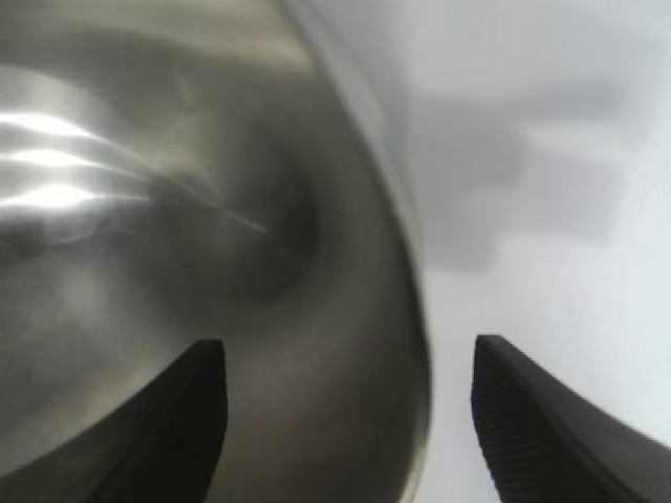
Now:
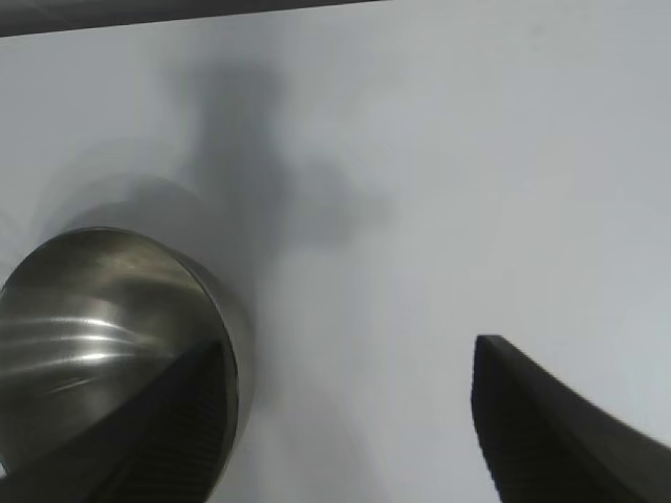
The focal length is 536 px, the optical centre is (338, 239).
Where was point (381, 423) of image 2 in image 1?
out of view
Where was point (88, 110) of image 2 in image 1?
out of view
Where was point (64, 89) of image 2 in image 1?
out of view
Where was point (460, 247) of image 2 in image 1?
out of view
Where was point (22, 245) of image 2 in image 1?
out of view
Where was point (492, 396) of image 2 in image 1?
on the gripper
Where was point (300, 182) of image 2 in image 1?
out of view
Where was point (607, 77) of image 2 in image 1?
out of view
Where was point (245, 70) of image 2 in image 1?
out of view
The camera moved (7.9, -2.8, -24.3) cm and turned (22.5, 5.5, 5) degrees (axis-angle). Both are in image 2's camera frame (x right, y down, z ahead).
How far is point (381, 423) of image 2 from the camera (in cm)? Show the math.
In image 1: out of view, so can't triangulate
Depth ≈ 40.9 cm
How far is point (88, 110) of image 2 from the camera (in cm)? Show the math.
In image 1: out of view, so can't triangulate
Depth ≈ 50.4 cm
